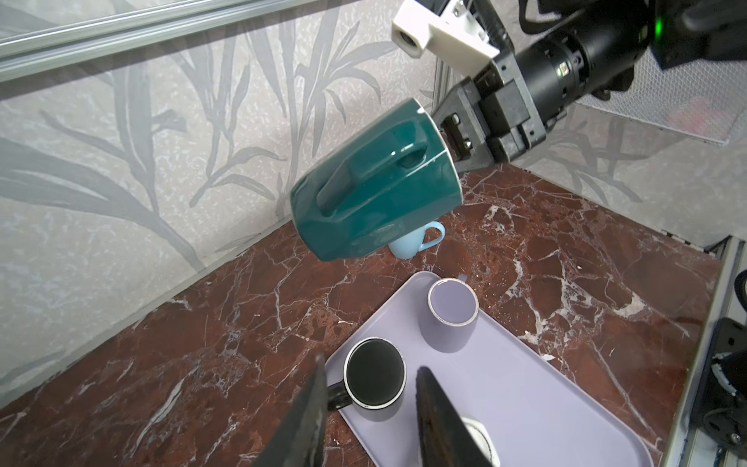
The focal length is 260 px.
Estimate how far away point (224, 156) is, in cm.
51.1
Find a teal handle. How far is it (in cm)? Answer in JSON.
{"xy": [400, 144], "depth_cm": 13.8}
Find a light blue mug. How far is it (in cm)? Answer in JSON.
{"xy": [408, 245], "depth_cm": 50.6}
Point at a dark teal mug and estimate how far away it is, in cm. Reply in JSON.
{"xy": [385, 185], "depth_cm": 15.6}
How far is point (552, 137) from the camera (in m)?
0.69
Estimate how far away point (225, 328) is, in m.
0.48
